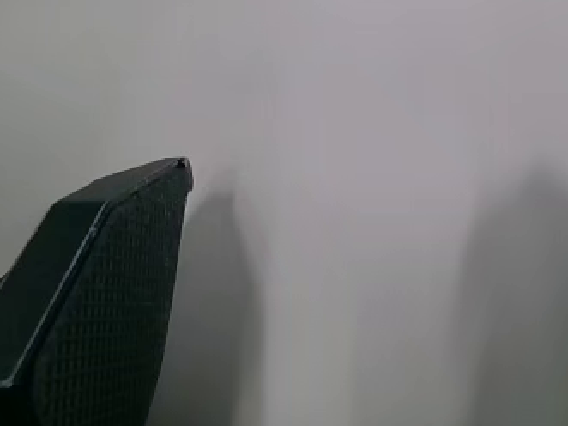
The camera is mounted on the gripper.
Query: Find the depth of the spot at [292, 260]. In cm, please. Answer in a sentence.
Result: The z-distance from the camera to the spot at [292, 260] is 10.7 cm.
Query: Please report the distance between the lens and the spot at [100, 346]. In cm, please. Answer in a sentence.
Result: Relative to the camera, the spot at [100, 346] sits at a depth of 7.1 cm.
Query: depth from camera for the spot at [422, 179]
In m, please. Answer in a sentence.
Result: The distance between the lens and the spot at [422, 179] is 0.117 m.
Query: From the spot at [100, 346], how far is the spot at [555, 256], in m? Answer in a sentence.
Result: Measured point to point, the spot at [100, 346] and the spot at [555, 256] are 0.071 m apart.
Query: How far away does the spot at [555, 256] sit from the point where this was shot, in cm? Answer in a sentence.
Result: The spot at [555, 256] appears at a camera distance of 10.6 cm.
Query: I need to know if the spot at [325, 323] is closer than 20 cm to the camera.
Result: Yep
